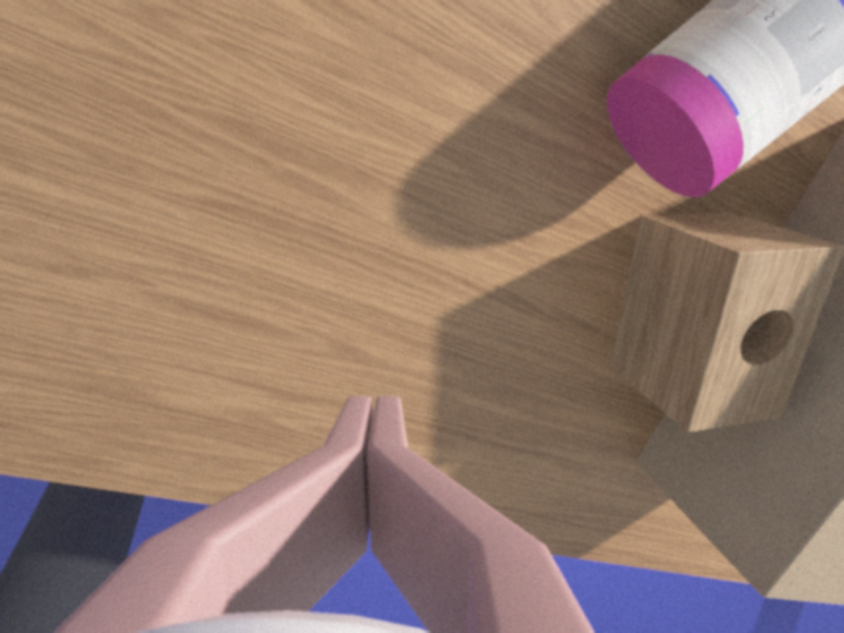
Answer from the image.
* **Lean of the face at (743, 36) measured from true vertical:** 42°
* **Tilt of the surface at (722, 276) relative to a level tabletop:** 90°
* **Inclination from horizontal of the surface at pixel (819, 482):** 90°
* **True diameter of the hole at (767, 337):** 3.0 cm
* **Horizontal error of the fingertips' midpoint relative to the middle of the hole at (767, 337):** 21.4 cm
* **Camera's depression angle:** 62°
